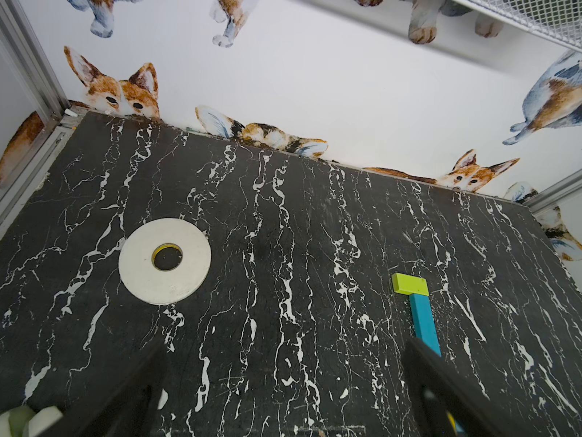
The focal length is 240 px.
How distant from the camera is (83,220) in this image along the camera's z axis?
1.159 feet

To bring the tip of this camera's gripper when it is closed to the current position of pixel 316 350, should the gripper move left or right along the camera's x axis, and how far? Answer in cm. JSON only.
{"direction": "right", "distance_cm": 3.7}

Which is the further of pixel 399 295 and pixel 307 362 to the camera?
pixel 399 295

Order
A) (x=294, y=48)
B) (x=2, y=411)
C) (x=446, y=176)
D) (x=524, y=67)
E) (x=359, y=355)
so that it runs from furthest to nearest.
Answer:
(x=446, y=176) → (x=524, y=67) → (x=294, y=48) → (x=359, y=355) → (x=2, y=411)

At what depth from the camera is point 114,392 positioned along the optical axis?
0.222 feet

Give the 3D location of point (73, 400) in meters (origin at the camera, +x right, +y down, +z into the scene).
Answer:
(-0.234, 0.184, 0.261)

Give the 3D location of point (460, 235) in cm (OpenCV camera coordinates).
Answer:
(37.5, 3.5, 54.9)

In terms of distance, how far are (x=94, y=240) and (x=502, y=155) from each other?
823mm

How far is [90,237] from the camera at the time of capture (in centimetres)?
34.5

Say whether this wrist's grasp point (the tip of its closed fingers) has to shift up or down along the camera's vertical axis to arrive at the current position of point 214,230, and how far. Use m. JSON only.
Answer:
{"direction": "up", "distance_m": 0.031}

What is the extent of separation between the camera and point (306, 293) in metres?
0.390

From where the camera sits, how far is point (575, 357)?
46.9cm

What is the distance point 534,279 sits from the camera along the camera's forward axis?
54.1 cm

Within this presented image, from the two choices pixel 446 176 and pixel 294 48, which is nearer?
pixel 294 48

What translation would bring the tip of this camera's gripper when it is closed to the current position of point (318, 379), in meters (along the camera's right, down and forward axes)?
(0.038, 0.155, 0.239)

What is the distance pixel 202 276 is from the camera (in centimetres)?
35.4

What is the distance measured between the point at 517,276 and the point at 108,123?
0.878m

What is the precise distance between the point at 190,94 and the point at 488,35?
0.514m

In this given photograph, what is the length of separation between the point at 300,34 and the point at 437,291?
48.0 centimetres

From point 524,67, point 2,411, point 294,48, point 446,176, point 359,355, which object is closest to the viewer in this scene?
point 2,411

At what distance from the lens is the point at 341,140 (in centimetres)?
54.3

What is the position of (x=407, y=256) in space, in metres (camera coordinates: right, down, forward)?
(0.227, 0.069, 0.482)

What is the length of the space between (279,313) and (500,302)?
17.35 inches

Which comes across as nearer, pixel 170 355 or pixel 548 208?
pixel 170 355

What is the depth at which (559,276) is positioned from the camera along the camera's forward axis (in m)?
0.570

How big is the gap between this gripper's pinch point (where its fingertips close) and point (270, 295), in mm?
286

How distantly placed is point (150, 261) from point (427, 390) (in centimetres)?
35.7
